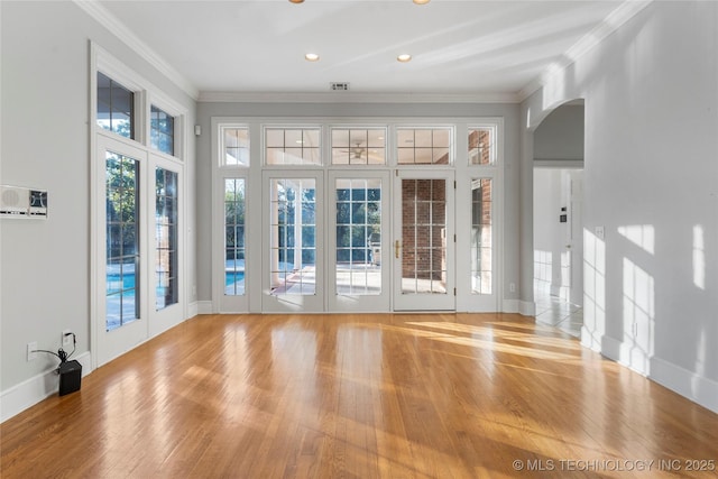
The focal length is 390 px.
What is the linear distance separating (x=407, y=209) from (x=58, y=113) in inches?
156

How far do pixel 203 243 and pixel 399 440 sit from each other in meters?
4.21

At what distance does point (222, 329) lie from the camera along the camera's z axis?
4.63m

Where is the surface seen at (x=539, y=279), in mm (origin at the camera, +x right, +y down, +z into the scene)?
(3632, 815, 7922)

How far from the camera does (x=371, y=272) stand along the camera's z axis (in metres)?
5.54

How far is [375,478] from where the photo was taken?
1.83 metres

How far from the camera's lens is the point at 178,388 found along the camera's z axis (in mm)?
2875

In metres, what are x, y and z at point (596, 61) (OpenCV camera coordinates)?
(2.31, -1.74, 3.82)

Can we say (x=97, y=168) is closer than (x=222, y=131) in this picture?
Yes

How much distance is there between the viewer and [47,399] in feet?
8.84

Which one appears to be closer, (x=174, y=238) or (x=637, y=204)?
(x=637, y=204)

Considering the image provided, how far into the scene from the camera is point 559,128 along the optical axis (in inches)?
240

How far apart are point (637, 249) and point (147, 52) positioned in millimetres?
5025

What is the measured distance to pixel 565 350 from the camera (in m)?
3.81

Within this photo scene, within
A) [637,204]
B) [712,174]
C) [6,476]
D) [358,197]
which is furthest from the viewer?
[358,197]

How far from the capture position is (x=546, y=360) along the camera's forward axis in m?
3.51

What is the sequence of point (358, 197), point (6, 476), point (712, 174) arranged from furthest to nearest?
point (358, 197) → point (712, 174) → point (6, 476)

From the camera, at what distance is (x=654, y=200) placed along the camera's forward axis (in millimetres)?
3053

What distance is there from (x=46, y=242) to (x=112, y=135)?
1249mm

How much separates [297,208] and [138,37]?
2.61 m

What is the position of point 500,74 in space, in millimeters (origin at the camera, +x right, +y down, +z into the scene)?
(1736, -2018, 4805)

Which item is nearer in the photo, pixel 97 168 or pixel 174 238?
pixel 97 168

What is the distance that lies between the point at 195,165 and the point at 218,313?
6.83 ft
